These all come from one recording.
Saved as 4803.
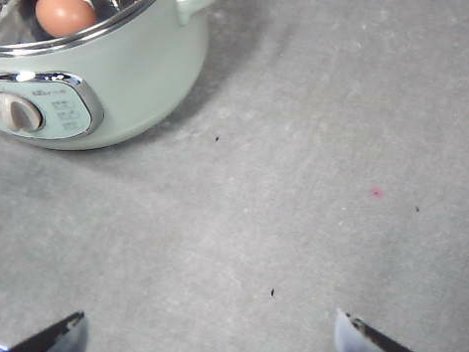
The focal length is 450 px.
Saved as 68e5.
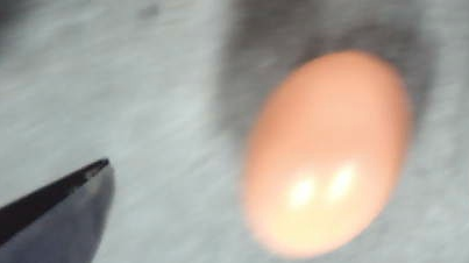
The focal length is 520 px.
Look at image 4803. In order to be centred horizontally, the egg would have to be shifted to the right.
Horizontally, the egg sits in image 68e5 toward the right.
